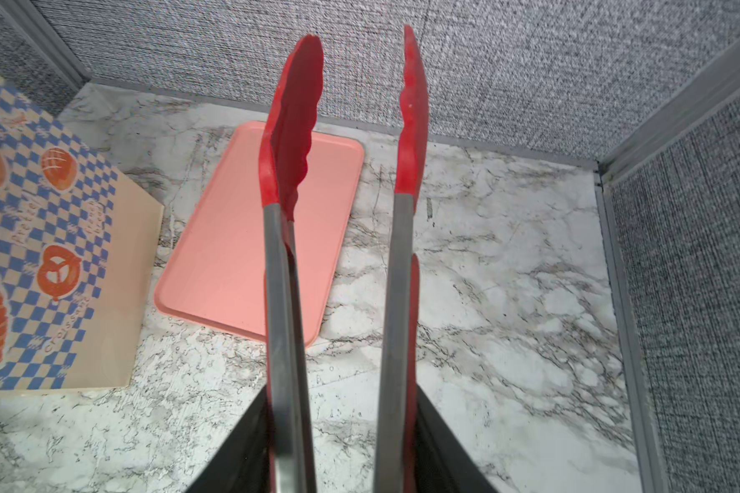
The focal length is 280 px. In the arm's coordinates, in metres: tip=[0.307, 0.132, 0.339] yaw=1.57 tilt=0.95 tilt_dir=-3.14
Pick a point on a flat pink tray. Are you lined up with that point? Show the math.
Flat pink tray: pixel (231, 242)
Spot straight below the gripper: (342, 396)
Gap right in the image ≈ -0.187 m
Gap up in the image ≈ 0.222 m
Image right, in the arm's axes = (cos(yaw), sin(yaw)) = (cos(1.57), sin(1.57)) = (0.001, 1.000)
Image up, in the arm's axes = (-sin(yaw), cos(yaw)) = (-1.000, 0.001)
Move = gap right * image right + gap up * image up = -0.187 * (0.001, 1.000) + 0.222 * (-1.000, 0.001) = (-0.222, -0.187) m
Target = tip + move = (0.307, 0.132) + (-0.222, -0.187) = (0.085, -0.055) m
Length of the move = sqrt((-0.222)^2 + (-0.187)^2) = 0.290 m
Lined up (within 0.02 m)? 0.290 >= 0.02, so no
